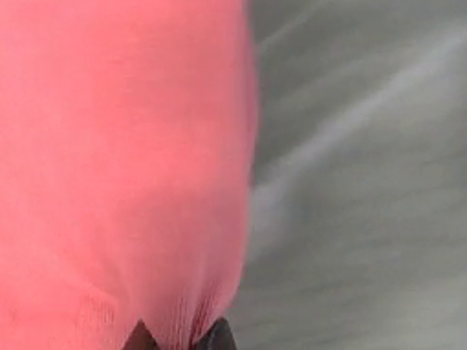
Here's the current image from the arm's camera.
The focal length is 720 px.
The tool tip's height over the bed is 5cm.
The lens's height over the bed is 19cm.
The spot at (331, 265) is 0cm above the bed.
